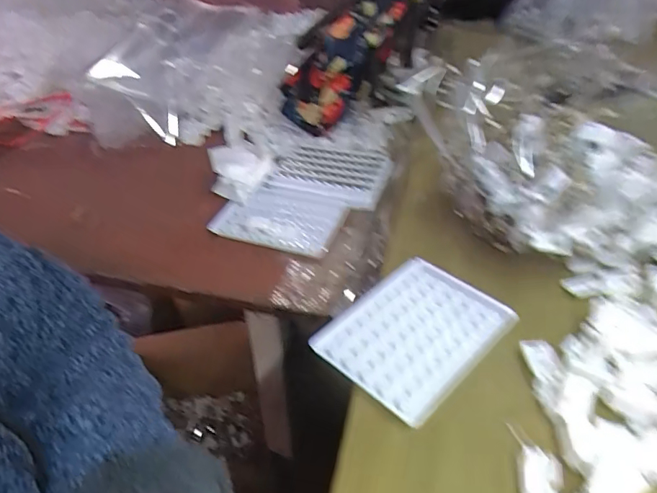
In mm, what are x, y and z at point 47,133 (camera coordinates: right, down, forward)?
(-418, -168, 741)

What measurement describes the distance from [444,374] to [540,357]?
2.69 inches

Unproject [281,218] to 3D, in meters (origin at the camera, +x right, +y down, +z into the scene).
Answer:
(-0.053, -0.031, 0.554)

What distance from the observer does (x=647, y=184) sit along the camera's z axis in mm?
364

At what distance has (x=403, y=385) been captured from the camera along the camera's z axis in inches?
13.04

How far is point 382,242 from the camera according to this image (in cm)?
50.8

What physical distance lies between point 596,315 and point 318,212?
0.300 meters

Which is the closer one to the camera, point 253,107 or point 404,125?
point 404,125

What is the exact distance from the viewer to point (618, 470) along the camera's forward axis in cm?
27.9

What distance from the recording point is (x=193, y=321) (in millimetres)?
1049

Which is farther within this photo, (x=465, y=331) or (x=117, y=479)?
(x=465, y=331)

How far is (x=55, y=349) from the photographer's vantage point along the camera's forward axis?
306mm

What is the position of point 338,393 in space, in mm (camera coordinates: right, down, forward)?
(15, 217, 737)

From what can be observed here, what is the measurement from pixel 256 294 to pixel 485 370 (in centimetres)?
21.6

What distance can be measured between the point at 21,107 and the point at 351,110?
534mm

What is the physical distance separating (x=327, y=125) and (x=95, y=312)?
15.92 inches

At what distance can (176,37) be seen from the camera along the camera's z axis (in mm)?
854

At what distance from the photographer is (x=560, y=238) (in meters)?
0.376

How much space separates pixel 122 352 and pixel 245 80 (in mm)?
516

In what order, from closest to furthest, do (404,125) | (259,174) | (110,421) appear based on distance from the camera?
1. (110,421)
2. (259,174)
3. (404,125)

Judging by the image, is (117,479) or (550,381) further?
(550,381)

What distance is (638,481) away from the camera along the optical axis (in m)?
0.279

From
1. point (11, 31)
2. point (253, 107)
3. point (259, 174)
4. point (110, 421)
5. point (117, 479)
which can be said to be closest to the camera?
point (117, 479)
